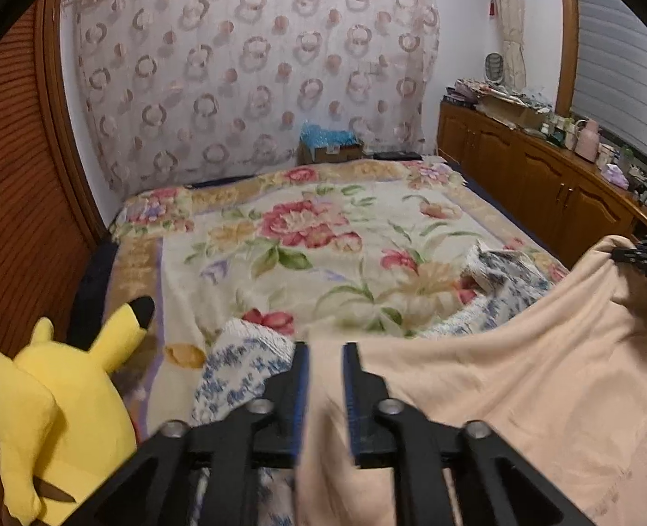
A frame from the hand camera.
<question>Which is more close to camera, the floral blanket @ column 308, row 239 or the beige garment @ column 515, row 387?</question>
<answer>the beige garment</answer>
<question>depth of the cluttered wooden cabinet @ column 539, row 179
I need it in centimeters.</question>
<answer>Roughly 114.1cm from the viewpoint.</answer>
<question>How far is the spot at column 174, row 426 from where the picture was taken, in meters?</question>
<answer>The camera is 0.061m from the spot at column 174, row 426.</answer>
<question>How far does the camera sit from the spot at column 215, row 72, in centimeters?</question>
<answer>Looks like 128.4cm.</answer>
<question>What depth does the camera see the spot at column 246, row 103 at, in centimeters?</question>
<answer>Approximately 146.2cm.</answer>
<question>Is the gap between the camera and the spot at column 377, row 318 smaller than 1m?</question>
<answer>Yes.</answer>
